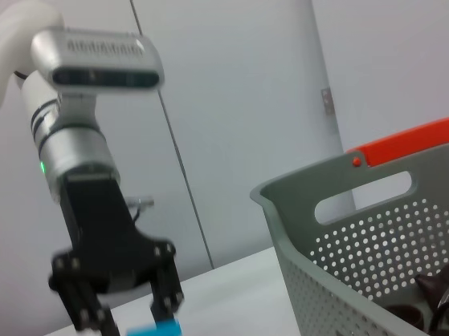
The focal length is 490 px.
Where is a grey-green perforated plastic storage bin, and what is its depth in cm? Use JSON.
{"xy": [362, 257], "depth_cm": 51.3}
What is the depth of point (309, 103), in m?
0.832
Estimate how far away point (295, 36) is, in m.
0.803
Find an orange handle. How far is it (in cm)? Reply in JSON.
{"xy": [425, 136], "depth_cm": 49.8}
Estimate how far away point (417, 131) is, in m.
0.496
